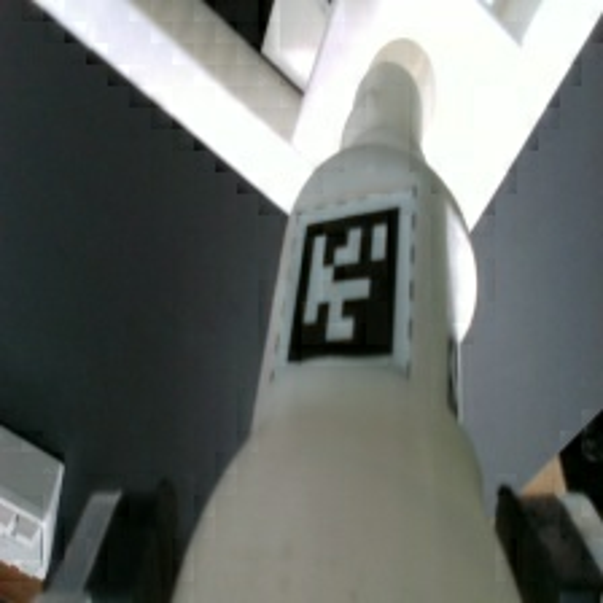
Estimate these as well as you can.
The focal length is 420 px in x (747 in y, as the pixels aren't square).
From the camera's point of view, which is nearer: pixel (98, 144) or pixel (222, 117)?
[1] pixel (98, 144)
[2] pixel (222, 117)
2
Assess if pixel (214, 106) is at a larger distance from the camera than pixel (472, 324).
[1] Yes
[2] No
2
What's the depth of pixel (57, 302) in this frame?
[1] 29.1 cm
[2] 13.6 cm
1
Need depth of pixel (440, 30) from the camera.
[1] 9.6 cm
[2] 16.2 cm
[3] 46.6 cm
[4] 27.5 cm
2
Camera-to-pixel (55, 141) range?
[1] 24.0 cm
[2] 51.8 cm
1
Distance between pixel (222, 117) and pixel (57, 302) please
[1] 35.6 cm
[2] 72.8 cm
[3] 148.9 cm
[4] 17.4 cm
4
